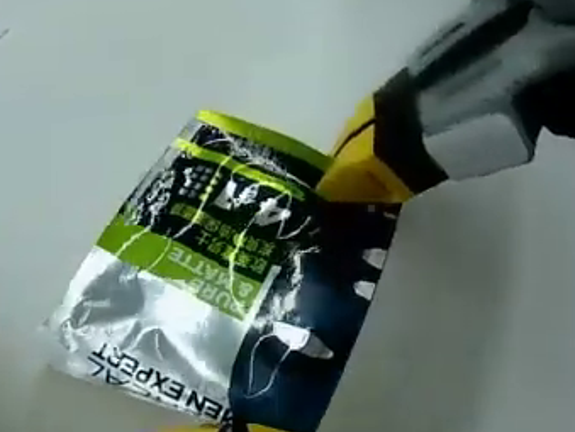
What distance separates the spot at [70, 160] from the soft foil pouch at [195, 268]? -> About 97 mm, straight-line.
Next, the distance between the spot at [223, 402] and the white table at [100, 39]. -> About 257 mm apart.
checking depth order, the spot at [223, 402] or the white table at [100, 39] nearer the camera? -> The spot at [223, 402] sits closer.
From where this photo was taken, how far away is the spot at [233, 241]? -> Somewhere near 152 mm.
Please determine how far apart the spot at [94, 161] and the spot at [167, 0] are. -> The distance is about 182 mm.
